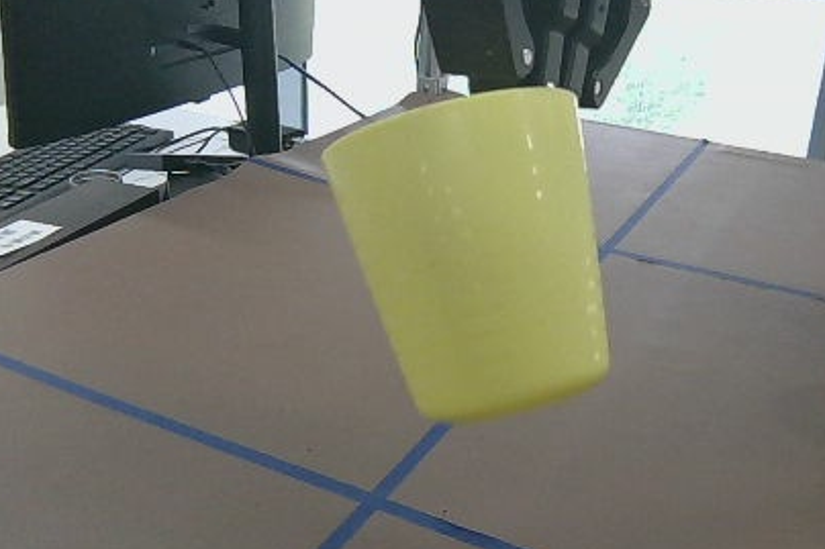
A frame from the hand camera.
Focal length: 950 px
What's the grasp width for the yellow cup @ (x=464, y=192)? A rough figure will do.
about 7 cm
Let me know the depth of the yellow cup @ (x=464, y=192). A rough figure will do.
about 25 cm
